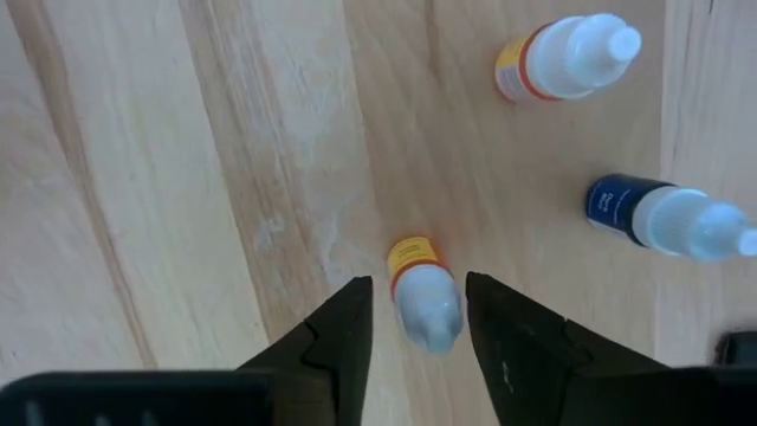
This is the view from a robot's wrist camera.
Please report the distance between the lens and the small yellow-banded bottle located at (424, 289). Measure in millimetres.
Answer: Around 94 mm
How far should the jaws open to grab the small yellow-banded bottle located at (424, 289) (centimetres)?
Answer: Around 1.6 cm
